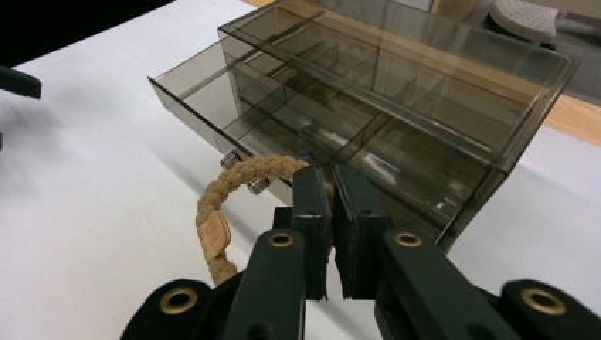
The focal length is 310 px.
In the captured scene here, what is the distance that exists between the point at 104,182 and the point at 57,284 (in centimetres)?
9.6

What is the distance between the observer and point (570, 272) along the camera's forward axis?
0.22 metres

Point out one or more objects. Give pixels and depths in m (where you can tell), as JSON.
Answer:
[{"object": "braided bracelet", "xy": [228, 206]}, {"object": "open drawer", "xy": [206, 99], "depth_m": 0.266}, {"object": "smoky drawer box", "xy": [397, 92]}]

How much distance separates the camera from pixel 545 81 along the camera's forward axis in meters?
0.20

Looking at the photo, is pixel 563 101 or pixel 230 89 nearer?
pixel 230 89

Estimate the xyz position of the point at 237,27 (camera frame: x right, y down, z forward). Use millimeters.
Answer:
(-51, -119, 254)

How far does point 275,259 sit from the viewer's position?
2.52 inches

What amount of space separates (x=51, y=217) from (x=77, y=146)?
88mm

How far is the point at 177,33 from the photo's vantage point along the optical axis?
18.37 inches

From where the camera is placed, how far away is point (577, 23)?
1.50 m

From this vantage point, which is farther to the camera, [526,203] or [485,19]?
[485,19]

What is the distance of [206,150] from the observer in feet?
1.02

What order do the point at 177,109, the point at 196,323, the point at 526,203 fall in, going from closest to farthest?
the point at 196,323 → the point at 177,109 → the point at 526,203

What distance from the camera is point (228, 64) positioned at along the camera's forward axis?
0.26 m

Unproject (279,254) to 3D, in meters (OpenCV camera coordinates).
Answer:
(-0.004, 0.018, 0.066)

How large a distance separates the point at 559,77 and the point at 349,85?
0.435 feet

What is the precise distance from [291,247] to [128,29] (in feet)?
1.80

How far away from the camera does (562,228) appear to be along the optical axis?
23.9cm
